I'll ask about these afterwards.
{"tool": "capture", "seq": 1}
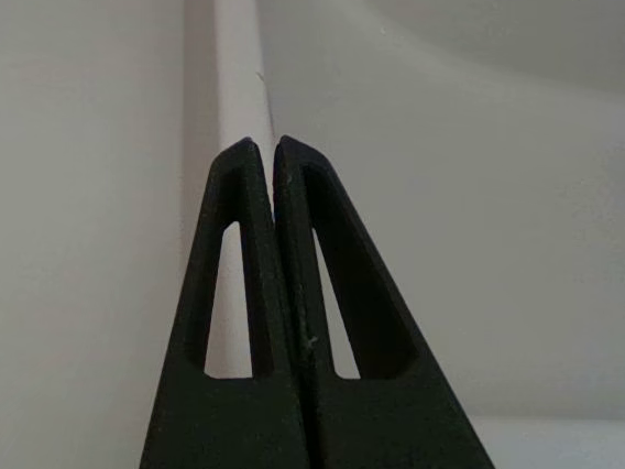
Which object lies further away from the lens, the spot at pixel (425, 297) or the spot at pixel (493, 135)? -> The spot at pixel (493, 135)
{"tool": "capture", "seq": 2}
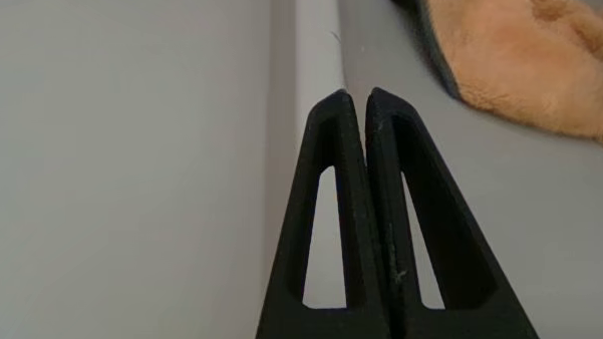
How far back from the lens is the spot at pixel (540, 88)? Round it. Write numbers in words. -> Thirty-four centimetres
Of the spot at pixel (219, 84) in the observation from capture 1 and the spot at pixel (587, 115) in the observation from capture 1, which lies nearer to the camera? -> The spot at pixel (219, 84) in the observation from capture 1
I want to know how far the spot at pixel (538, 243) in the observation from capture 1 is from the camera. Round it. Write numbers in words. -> Thirty-eight centimetres
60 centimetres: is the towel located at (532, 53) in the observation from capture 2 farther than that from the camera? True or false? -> False
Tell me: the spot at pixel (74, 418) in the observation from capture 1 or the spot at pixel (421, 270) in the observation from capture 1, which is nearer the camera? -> The spot at pixel (74, 418) in the observation from capture 1
